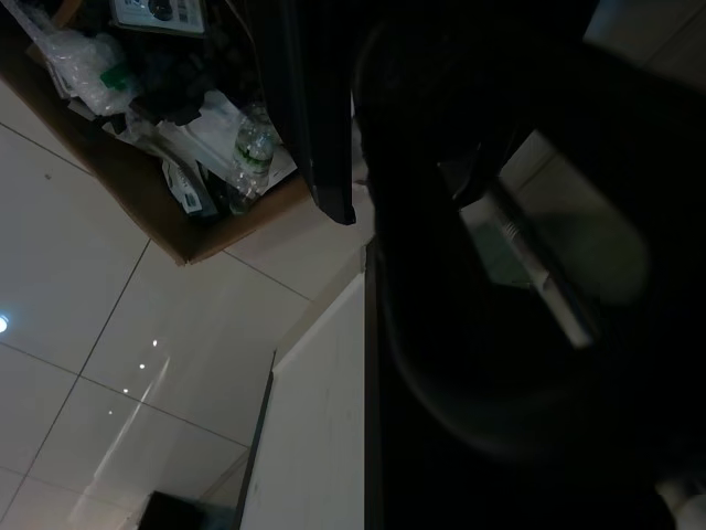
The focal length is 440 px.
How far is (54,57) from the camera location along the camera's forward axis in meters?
0.478

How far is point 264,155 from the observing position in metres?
0.594

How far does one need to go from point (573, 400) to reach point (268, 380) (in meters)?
0.881

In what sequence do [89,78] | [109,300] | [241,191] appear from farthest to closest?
1. [109,300]
2. [241,191]
3. [89,78]

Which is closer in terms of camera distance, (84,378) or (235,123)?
(235,123)

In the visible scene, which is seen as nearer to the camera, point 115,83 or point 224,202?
point 115,83

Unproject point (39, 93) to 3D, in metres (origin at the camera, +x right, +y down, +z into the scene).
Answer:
(-0.388, -0.216, 0.528)

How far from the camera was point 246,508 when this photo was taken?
0.689m

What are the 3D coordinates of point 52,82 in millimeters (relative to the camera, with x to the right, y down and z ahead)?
(-386, -239, 548)

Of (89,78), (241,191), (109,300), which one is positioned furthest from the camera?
(109,300)

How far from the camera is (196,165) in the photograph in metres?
0.631

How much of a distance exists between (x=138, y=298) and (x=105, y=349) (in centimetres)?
16.5

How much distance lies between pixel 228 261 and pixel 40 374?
543mm

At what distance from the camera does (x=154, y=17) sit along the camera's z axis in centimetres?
48.3

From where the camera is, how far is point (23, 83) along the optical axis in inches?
20.32

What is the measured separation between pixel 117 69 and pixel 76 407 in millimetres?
857

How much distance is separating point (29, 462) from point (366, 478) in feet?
3.676

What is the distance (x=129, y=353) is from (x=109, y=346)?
0.141 ft

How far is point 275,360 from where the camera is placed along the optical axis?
0.920 metres

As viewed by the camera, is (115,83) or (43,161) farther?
(43,161)

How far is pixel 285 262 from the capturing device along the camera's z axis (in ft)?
2.747

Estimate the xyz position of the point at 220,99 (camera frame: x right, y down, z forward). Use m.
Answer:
(-0.173, -0.217, 0.554)

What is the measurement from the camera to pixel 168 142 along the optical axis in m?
0.613
